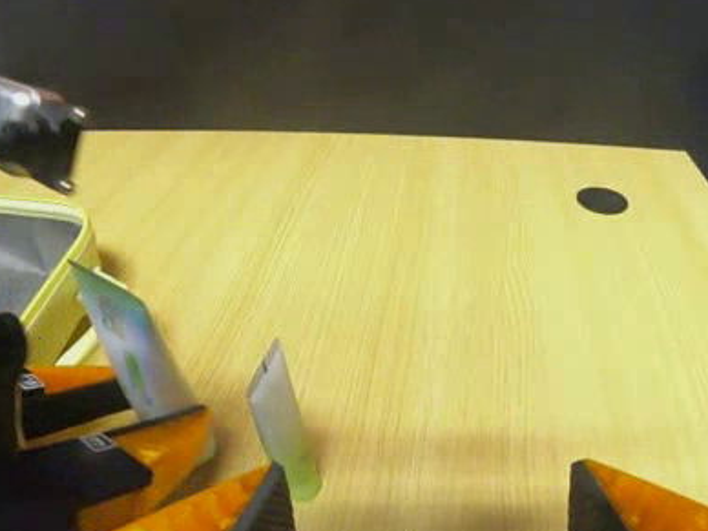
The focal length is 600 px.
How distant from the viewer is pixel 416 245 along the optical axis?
19.29 inches

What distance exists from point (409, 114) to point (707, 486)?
49.8 centimetres

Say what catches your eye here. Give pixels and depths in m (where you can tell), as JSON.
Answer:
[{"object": "large tube", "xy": [130, 340]}, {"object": "small tube", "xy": [280, 418]}, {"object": "wooden table", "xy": [437, 336], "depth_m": 0.406}]

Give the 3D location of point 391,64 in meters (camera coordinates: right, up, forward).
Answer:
(0.035, 0.233, 0.573)

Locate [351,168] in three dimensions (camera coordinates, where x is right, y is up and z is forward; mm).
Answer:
(-4, 112, 597)

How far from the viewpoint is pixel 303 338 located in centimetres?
41.6

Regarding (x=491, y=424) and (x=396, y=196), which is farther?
(x=396, y=196)

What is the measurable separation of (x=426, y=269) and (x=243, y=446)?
21.4 cm

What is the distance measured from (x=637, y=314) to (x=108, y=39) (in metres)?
0.643

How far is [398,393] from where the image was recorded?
0.368 meters

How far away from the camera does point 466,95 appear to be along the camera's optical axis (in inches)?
22.94

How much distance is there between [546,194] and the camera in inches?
21.01

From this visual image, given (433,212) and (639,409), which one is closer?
(639,409)

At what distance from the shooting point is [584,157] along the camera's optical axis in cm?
58.2

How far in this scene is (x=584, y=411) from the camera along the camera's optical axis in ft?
1.112

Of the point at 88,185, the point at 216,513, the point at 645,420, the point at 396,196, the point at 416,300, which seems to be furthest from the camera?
the point at 88,185

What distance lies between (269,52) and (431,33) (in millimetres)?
175

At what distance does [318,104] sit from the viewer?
2.063ft
